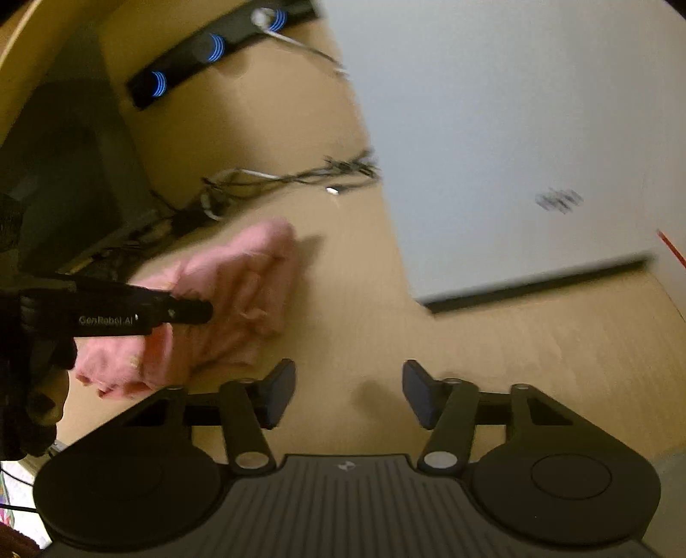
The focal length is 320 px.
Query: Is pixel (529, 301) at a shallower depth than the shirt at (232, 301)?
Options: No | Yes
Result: Yes
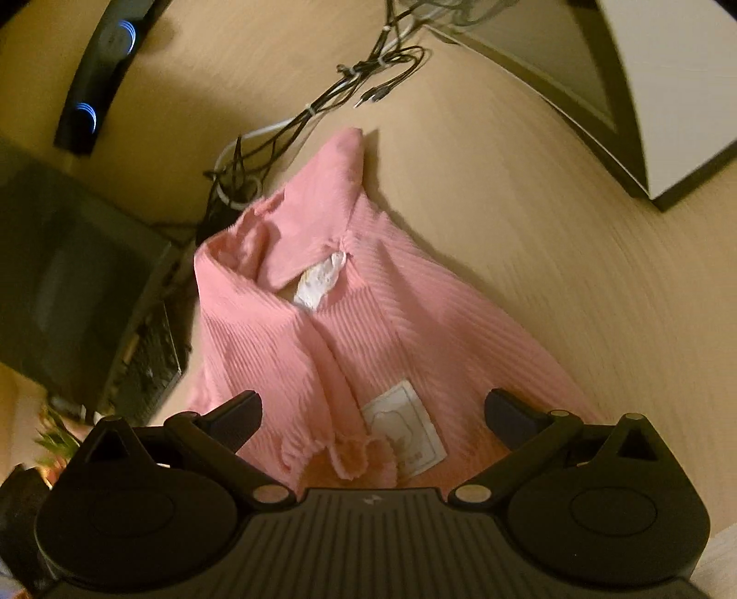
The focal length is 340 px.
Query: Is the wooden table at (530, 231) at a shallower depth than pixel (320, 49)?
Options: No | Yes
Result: Yes
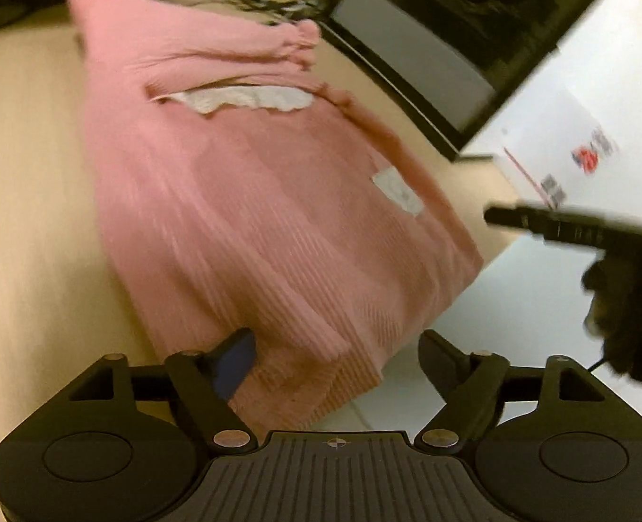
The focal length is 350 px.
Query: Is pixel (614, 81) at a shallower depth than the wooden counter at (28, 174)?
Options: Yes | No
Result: No
